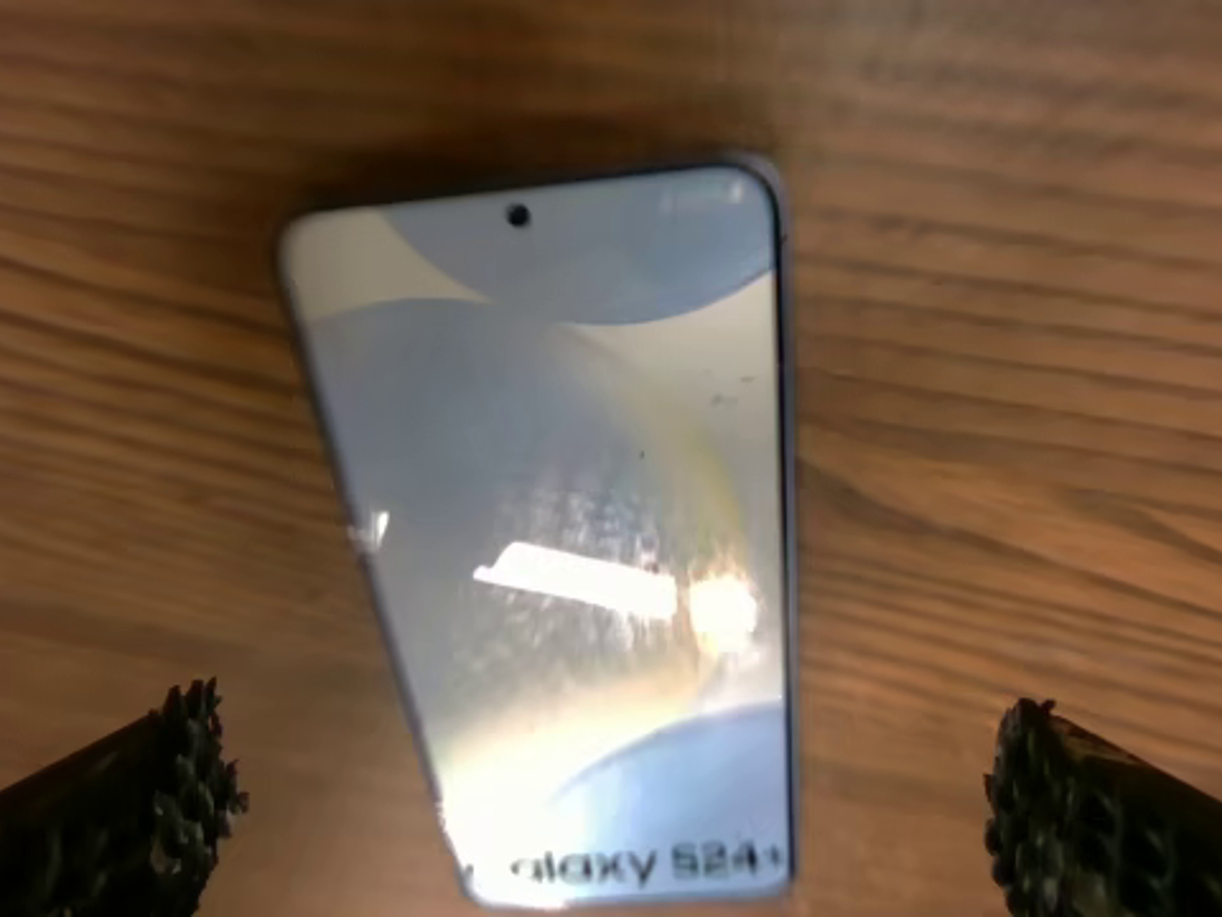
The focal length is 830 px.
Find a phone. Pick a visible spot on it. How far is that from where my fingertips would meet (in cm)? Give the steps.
Where the fingertips would meet: pixel (609, 754), depth ≈ 9.5 cm
Phone: pixel (540, 327), depth ≈ 12.1 cm
Ahead = object depth - fingertip depth = 12.1 - 9.5 = 2.6 cm
Right of the fingertips ≈ -1.0 cm
Down from the fingertips ≈ -5.3 cm
Total distance = √(ahead² + right² + down²) = √(2.6² + (-1.0)² + (-5.3)²) = 6.0 cm
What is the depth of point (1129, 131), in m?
0.12
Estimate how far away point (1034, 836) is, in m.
0.09
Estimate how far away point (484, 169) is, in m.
0.12
